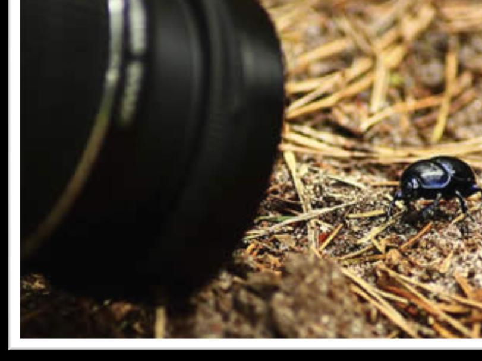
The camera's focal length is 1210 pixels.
Quick check: how far is the black beetle seen at (438, 183) from the camera lens seen at (141, 123)? Use inches. Answer in JSON.
=> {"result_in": 3.3}
What's the as-the-crow-flies distance from pixel (207, 192) to pixel (179, 75)? Use inches. Answer in JSON.
=> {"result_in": 0.9}
If you measured straight from pixel (32, 44) to pixel (241, 86) with a ruler, what would you get? Use inches. Answer in JSON.
=> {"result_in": 1.6}
How far from the camera would you say the black beetle seen at (438, 183) is? Use inches. Answer in JSON.
=> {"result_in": 11.0}
How far does the camera sit from the camera lens seen at (141, 123)? Use inches. Answer in JSON.
=> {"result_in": 8.9}
Need depth of pixel (179, 75) from the camera. Use inches. Answer in JSON.
=> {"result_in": 9.0}
Need depth of pixel (207, 192) from the camera. Use inches. Answer in JSON.
=> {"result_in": 9.1}
Estimate depth: pixel (241, 86). Use inches. Answer in JSON.
=> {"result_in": 9.1}
